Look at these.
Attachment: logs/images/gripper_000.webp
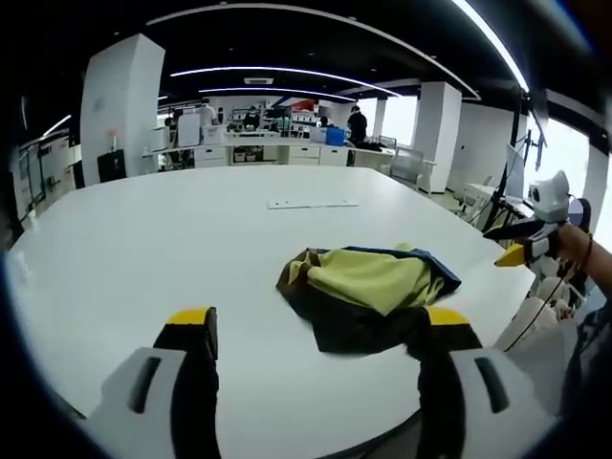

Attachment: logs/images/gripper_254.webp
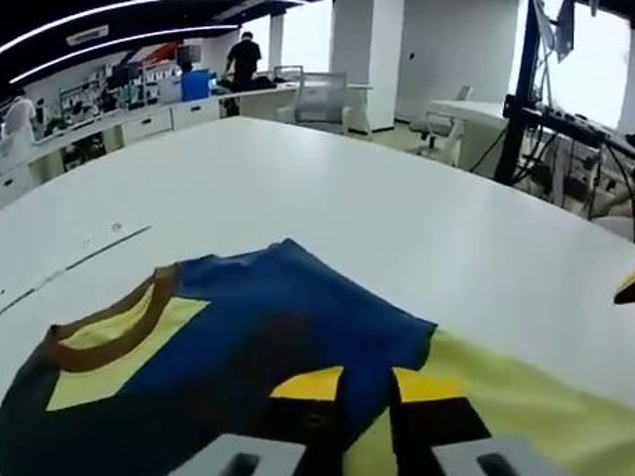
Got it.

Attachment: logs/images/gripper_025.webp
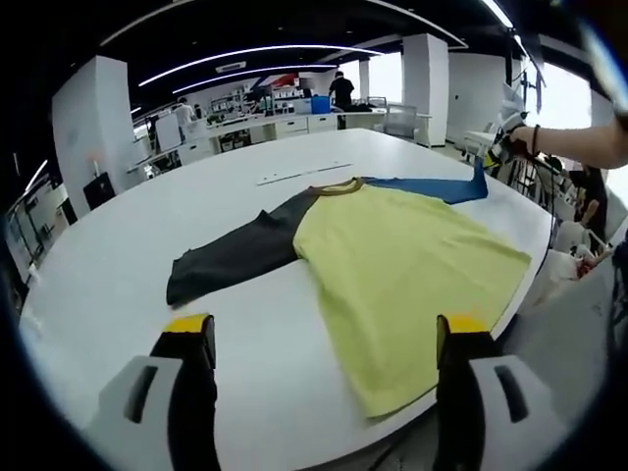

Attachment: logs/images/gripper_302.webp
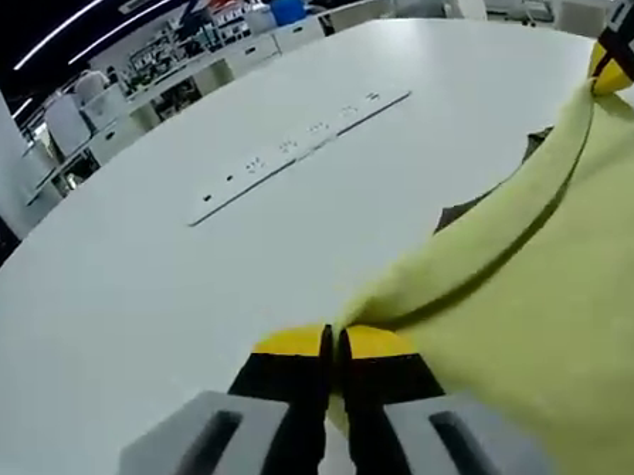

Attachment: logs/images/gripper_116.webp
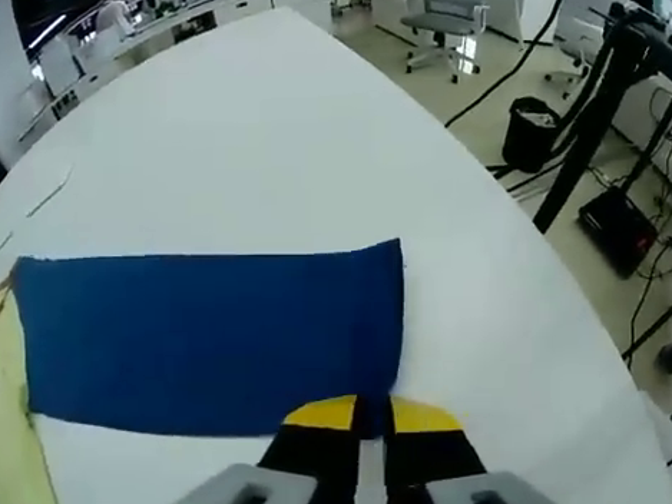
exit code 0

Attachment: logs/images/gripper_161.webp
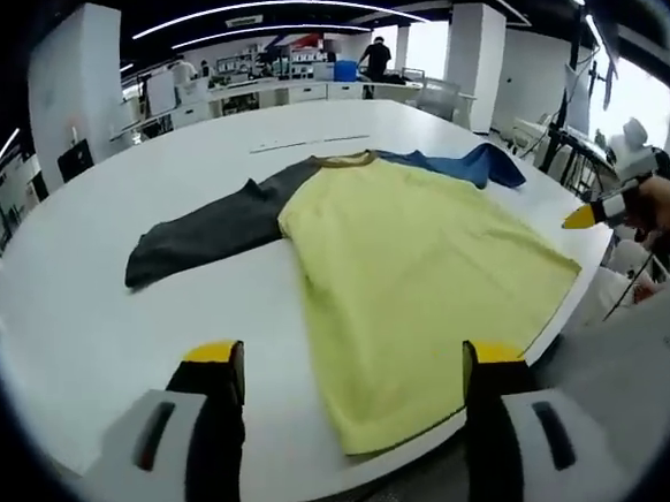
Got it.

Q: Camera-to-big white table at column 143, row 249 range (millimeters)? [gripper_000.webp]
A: approx. 331 millimetres
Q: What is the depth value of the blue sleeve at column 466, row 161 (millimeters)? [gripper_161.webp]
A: approx. 453 millimetres
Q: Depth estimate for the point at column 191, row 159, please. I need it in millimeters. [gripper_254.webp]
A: approx. 518 millimetres
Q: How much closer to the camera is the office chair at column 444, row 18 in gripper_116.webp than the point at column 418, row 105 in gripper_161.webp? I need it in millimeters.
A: 823 millimetres
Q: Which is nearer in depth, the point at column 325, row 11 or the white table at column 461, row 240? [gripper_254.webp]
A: the white table at column 461, row 240
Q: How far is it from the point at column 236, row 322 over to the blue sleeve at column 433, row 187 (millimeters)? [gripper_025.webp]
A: approx. 499 millimetres
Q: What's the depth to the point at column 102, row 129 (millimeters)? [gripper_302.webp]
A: approx. 1565 millimetres
